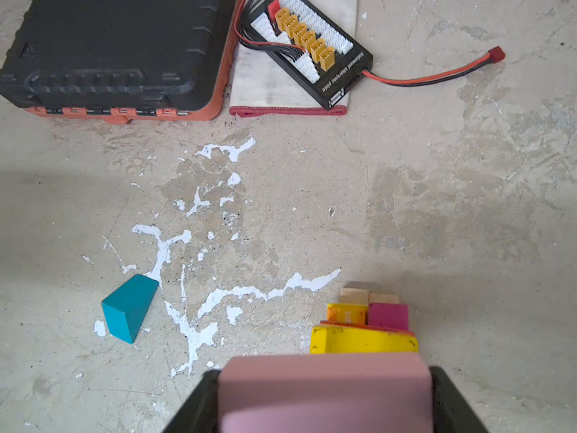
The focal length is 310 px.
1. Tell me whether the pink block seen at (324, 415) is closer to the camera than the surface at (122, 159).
yes
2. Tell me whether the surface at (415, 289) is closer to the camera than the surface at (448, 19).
yes
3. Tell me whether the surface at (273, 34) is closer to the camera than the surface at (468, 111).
no
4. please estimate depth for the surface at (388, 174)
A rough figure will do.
about 29 cm
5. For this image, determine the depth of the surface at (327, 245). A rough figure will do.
about 29 cm
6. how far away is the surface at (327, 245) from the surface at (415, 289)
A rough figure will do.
about 9 cm
